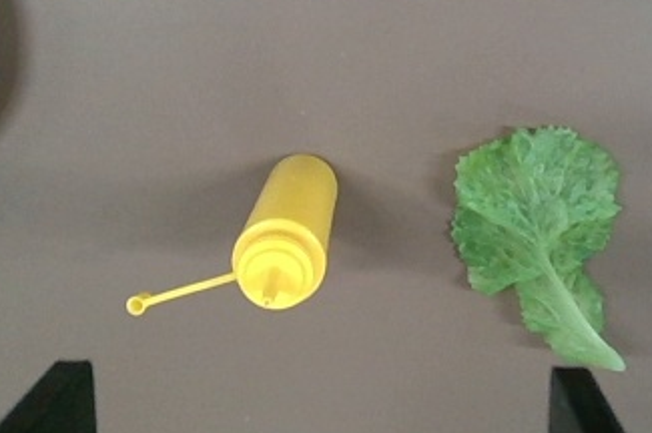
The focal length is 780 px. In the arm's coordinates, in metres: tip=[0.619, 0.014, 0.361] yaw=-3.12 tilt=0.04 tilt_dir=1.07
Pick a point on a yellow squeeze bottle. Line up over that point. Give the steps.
Yellow squeeze bottle: pixel (279, 253)
Where the gripper would land: (368, 112)
Error right in the image ≈ -0.040 m
Error up in the image ≈ -0.044 m
Image right, in the arm's axes = (cos(yaw), sin(yaw)) = (cos(-3.12), sin(-3.12)) = (-1.000, -0.022)
Image up, in the arm's axes = (-sin(yaw), cos(yaw)) = (0.022, -1.000)
Move = error right · image right + error up · image up = -0.040 · (-1.000, -0.022) + (-0.044) · (0.022, -1.000) = (0.039, 0.045) m
New position = tip + move = (0.619, 0.014) + (0.039, 0.045) = (0.658, 0.059) m
Distance to move = √(0.039² + 0.045²) = 0.060 m
Already lined up (within 0.02 m)? 0.060 ≥ 0.02, so no
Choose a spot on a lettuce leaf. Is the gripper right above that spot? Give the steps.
Lettuce leaf: pixel (538, 207)
Where the gripper would land: (368, 112)
Error right in the image ≈ 0.111 m
Error up in the image ≈ -0.061 m
Image right, in the arm's axes = (cos(yaw), sin(yaw)) = (cos(-3.12), sin(-3.12)) = (-1.000, -0.022)
Image up, in the arm's axes = (-sin(yaw), cos(yaw)) = (0.022, -1.000)
Move = error right · image right + error up · image up = 0.111 · (-1.000, -0.022) + (-0.061) · (0.022, -1.000) = (-0.112, 0.059) m
New position = tip + move = (0.619, 0.014) + (-0.112, 0.059) = (0.507, 0.073) m
Distance to move = √((-0.112)² + 0.059²) = 0.127 m
Lined up (within 0.02 m)? 0.127 ≥ 0.02, so no
